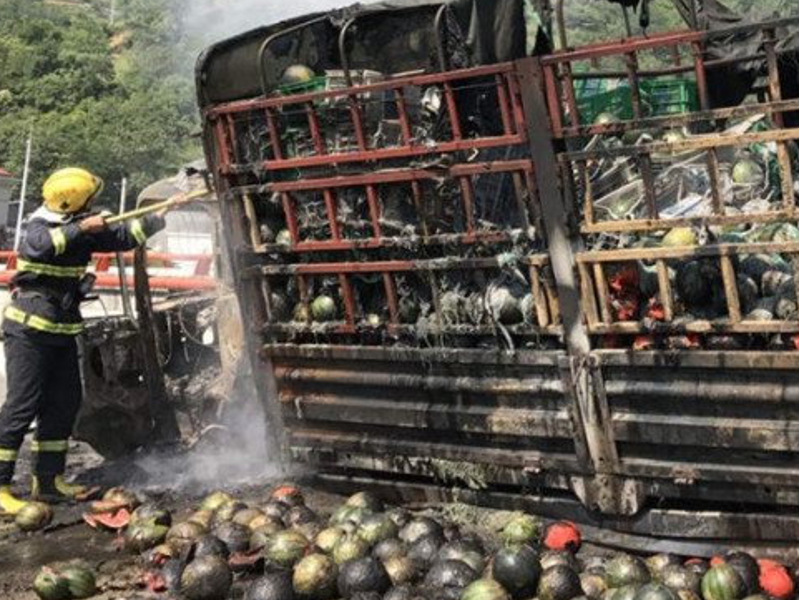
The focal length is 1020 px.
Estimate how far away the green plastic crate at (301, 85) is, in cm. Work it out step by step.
Edges: (278, 88), (325, 83)
Physical size ≈ 32.3 cm
Size in pixels = √((325 - 278)² + (88 - 83)²) = 47 px
Depth = focal length × physical size / size in pixels = 1020 × 32.3 / 47 = 701.0 cm
